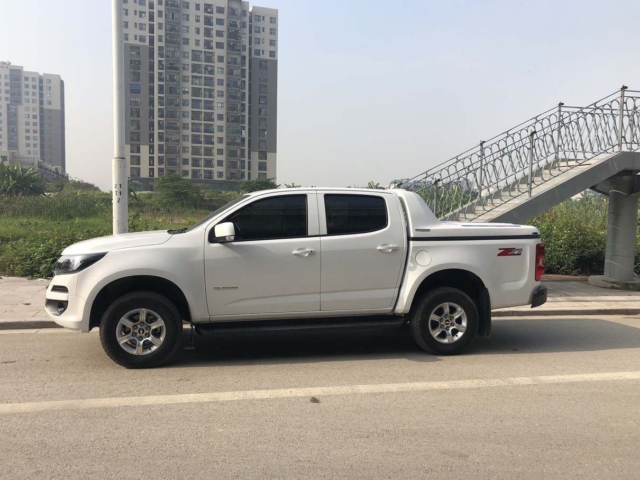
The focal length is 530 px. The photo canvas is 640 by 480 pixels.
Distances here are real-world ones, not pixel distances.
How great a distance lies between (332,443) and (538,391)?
7.59 feet

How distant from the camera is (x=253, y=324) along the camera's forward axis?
5.82 metres

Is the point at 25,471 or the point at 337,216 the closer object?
the point at 25,471

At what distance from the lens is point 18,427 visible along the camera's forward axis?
401 cm

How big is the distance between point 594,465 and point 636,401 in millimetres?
1610

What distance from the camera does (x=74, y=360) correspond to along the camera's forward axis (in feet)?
19.3

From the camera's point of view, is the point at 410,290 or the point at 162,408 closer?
the point at 162,408

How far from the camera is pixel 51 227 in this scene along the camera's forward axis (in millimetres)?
17315

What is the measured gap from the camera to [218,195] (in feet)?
199

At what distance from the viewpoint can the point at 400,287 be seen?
606cm

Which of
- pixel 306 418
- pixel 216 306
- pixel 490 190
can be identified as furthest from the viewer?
pixel 490 190

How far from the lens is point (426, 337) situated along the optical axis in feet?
19.9

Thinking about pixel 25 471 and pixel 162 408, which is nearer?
pixel 25 471

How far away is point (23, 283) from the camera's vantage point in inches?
417

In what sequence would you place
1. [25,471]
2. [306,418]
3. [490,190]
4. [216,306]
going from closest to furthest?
[25,471] → [306,418] → [216,306] → [490,190]

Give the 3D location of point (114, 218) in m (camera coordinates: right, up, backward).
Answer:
(-3.61, 0.38, -9.23)

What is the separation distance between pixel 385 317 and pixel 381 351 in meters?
0.53

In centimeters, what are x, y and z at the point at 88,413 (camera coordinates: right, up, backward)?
(-191, -143, -432)

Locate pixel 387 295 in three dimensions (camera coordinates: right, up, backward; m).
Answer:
(0.78, -0.63, -6.02)

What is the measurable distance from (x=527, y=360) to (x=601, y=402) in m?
1.42

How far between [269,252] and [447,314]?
219cm

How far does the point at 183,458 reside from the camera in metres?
3.53

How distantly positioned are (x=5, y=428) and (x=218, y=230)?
8.34 feet
